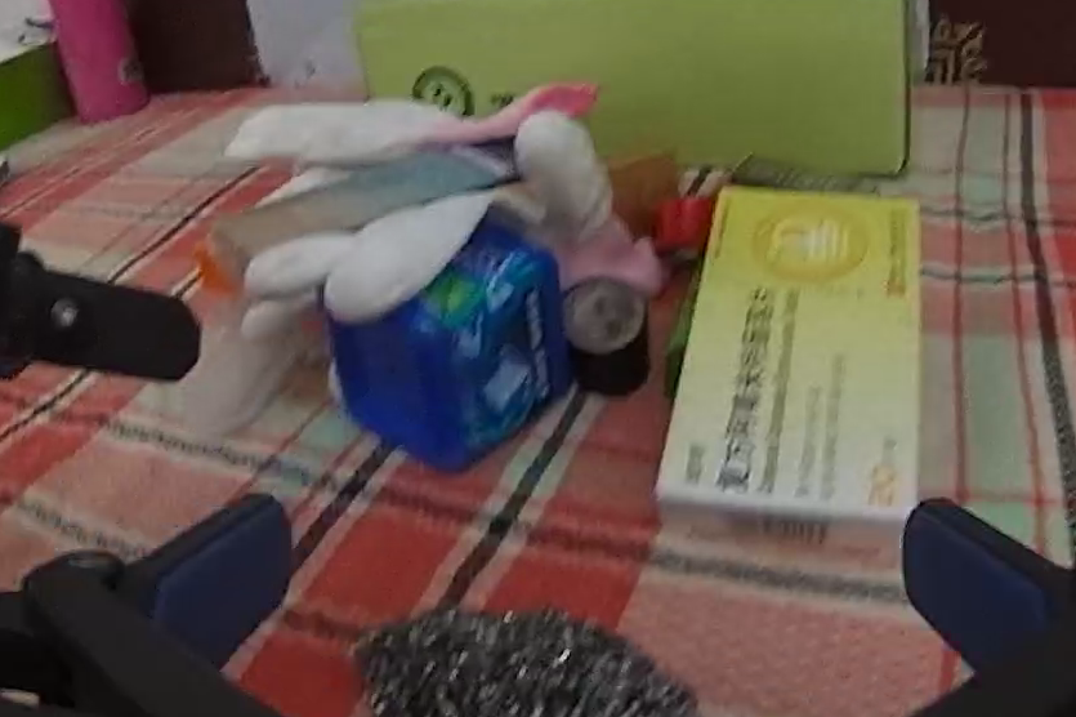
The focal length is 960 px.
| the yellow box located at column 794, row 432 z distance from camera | 24.4 centimetres |
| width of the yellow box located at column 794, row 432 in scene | 6.6 centimetres |
